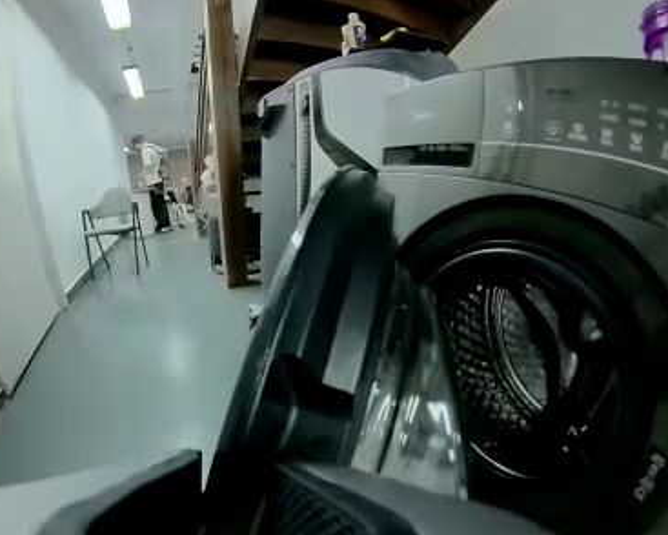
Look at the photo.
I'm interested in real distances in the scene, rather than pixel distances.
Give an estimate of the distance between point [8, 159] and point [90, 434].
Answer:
~146.7 cm
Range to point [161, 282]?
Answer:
Somewhere near 181.1 cm.
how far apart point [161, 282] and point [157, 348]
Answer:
94.0 cm or so.
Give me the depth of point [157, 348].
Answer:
105.7 cm from the camera.
